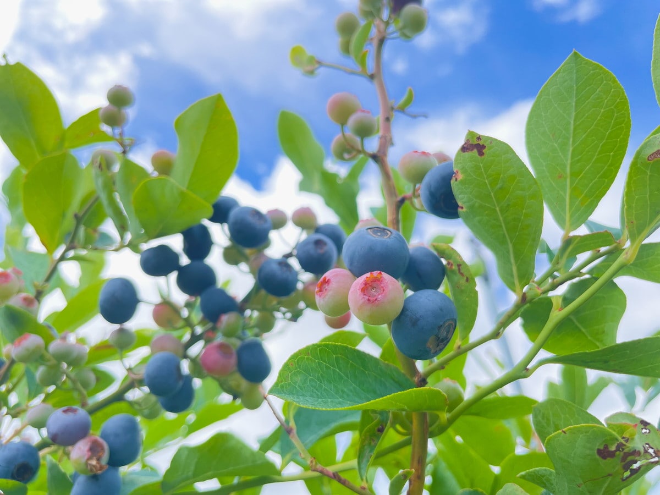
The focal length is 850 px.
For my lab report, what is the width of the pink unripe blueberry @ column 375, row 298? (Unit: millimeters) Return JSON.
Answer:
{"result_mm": 12}
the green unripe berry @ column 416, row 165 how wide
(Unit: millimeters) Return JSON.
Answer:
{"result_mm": 10}
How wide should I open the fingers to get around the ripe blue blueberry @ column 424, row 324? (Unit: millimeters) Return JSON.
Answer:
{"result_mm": 16}
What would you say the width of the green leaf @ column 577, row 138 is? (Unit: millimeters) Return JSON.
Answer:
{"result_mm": 24}
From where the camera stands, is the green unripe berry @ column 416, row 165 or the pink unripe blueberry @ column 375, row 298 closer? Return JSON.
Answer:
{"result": "pink unripe blueberry"}
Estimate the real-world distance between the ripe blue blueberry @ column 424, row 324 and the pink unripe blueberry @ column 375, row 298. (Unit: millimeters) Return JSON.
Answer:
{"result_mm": 13}
